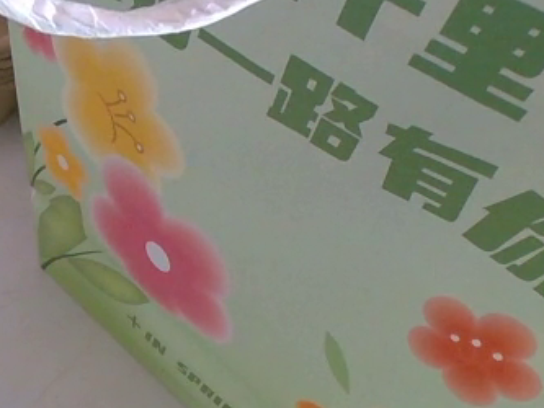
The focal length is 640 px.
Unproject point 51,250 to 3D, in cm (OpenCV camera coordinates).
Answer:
(-10.3, 2.2, 29.1)

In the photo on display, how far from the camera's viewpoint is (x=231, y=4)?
0.405 ft

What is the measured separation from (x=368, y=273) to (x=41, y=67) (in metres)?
0.131

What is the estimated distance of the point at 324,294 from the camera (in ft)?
0.563

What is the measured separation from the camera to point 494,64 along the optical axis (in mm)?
110

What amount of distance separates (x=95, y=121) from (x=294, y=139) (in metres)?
0.086

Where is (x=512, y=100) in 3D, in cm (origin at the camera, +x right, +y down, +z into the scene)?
(3.9, -1.7, 11.1)

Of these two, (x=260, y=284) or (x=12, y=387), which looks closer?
(x=260, y=284)

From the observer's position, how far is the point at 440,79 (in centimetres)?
11.7

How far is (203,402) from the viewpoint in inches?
10.45

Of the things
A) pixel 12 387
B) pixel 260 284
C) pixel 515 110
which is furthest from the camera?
pixel 12 387

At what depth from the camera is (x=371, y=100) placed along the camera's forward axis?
0.129 metres

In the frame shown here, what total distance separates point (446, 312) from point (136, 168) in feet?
0.349

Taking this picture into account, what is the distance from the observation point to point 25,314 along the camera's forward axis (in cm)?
28.9

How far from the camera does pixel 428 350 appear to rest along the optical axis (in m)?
0.156

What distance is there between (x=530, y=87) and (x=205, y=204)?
10.2 centimetres

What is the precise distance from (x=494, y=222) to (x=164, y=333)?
6.51 inches

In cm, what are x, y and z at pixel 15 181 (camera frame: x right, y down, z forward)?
(-14.0, -1.2, 33.9)

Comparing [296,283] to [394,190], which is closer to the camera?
[394,190]

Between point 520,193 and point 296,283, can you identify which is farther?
point 296,283

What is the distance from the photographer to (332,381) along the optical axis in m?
0.191

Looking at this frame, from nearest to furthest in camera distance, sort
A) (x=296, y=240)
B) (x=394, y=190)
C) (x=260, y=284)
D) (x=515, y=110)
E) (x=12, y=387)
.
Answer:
(x=515, y=110) → (x=394, y=190) → (x=296, y=240) → (x=260, y=284) → (x=12, y=387)

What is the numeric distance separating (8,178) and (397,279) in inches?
10.17
